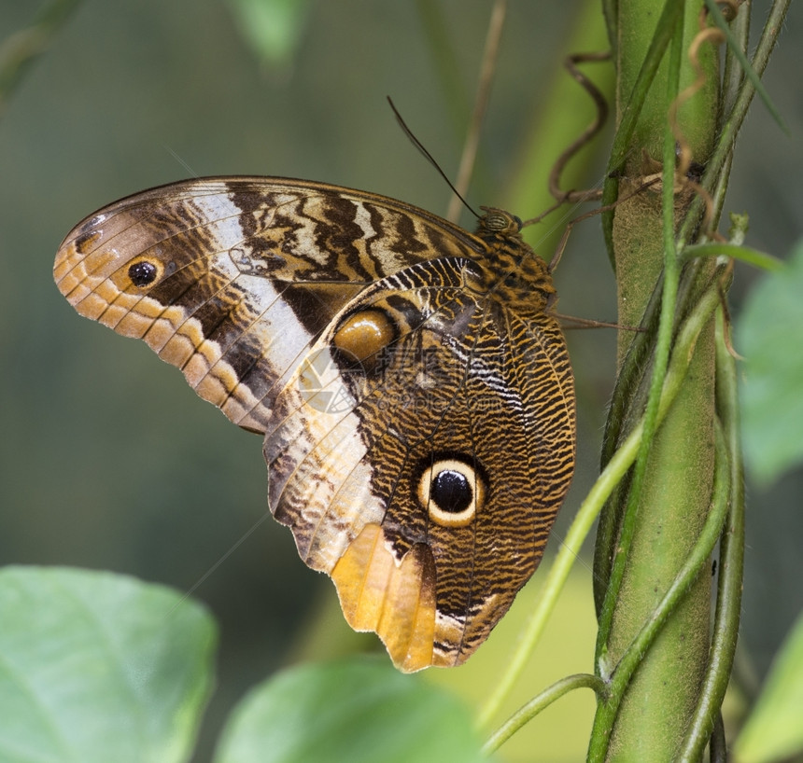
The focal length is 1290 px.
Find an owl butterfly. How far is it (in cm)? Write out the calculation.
Pixel: (360, 382)
Endpoints: (155, 188), (540, 558)
Span in the image = √((540 − 155)² + (558 − 188)²) = 534 px
Actual span ≈ 8.6 cm
Distance from the camera = focal length × actual span ÷ span in the image = 1290 × 8.6 ÷ 534 = 20.8 cm
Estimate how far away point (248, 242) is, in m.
0.209
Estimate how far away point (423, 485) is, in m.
0.206
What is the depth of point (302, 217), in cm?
20.9
